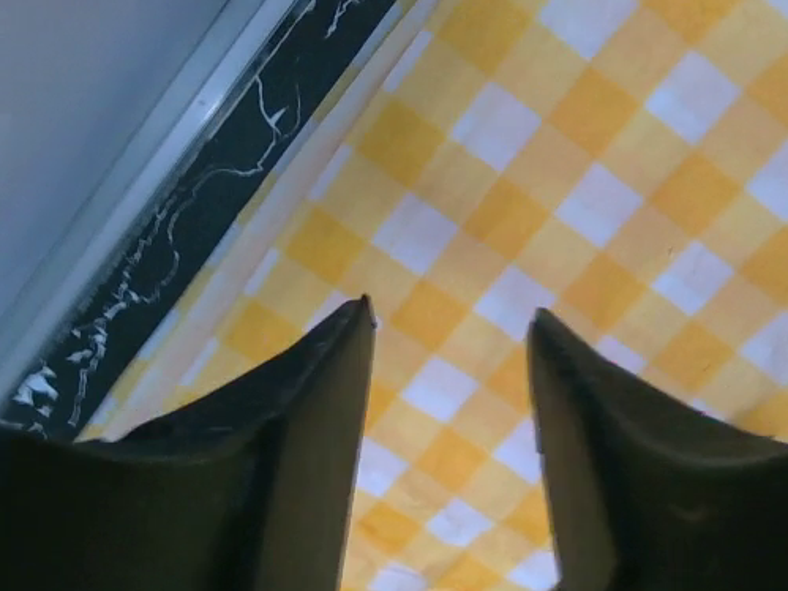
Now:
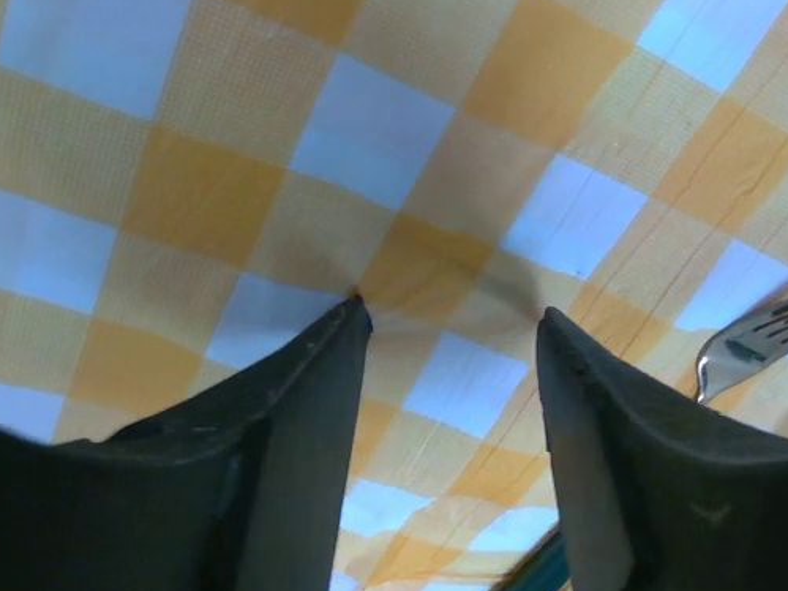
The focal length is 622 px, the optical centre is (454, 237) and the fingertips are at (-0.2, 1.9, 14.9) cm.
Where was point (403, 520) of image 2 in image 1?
[471, 538]
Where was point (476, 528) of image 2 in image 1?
[514, 560]
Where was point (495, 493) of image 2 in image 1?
[532, 532]
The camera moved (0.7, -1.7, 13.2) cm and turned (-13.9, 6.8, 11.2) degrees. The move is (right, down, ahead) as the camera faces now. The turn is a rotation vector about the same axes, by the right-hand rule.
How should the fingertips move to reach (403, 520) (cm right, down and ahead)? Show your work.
In image 1: (471, 538)
Lens distortion: small
With the camera's turn undone = (471, 538) rotated by (13.9, -6.8, -11.2) degrees = (438, 368)
Disparity in y = 368 − 520 = -152 px
Pixels from centre = 368 − 237 = 131 px
Depth = (focal length × move down − pixels from centre × move ahead) ÷ disparity = (622 × (-1.7) − 131 × 13.2) ÷ (-152) = (-1057.4 − 1729.2) ÷ (-152) = -2786.6 ÷ (-152) = 18.3 cm
Right of the camera = (x − centre x) × depth ÷ focal length = (403 − 454) × 18.3 ÷ 622 = -1.5 cm
Down from the camera = (y − centre y) × depth ÷ focal length = (520 − 237) × 18.3 ÷ 622 = 8.3 cm
From the fingertips = (right, down, depth) − fingertips = (-1.5, 8.3, 18.3) − (-0.2, 1.9, 14.9) = (-1.3, 6.4, 3.4) cm
Between the fingers? no
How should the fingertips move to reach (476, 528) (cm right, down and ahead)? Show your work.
In image 1: (514, 560)
Lens distortion: small
With the camera's turn undone = (514, 560) rotated by (13.9, -6.8, -11.2) degrees = (480, 377)
Disparity in y = 377 − 528 = -151 px
Pixels from centre = 377 − 237 = 140 px
Depth = (focal length × move down − pixels from centre × move ahead) ÷ disparity = (622 × (-1.7) − 140 × 13.2) ÷ (-151) = (-1057.4 − 1848) ÷ (-151) = -2905.4 ÷ (-151) = 19.2 cm
Right of the camera = (x − centre x) × depth ÷ focal length = (476 − 454) × 19.2 ÷ 622 = 0.7 cm
Down from the camera = (y − centre y) × depth ÷ focal length = (528 − 237) × 19.2 ÷ 622 = 9.0 cm
From the fingertips = (right, down, depth) − fingertips = (0.7, 9.0, 19.2) − (-0.2, 1.9, 14.9) = (0.9, 7.1, 4.3) cm
Between the fingers? no
